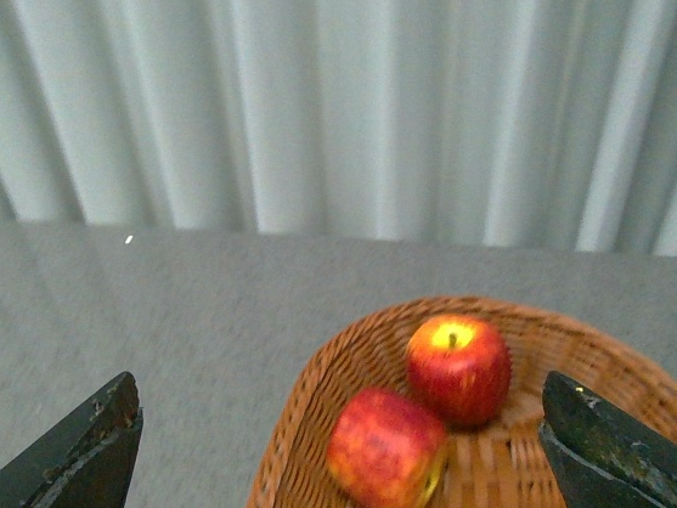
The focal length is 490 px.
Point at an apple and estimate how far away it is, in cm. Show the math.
Position in the image: (387, 452)
Endpoints: (333, 428), (438, 481)
Size in the image = √((438 − 333)² + (481 − 428)²) = 118 px
Real size ≈ 6.5 cm
Depth = focal length × real size / size in the image = 490 × 6.5 / 118 = 27.0 cm
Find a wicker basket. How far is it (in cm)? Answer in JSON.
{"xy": [497, 507], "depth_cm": 28.9}
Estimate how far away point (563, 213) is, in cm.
56.7
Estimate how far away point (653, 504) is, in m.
0.070
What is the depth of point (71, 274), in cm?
63.0
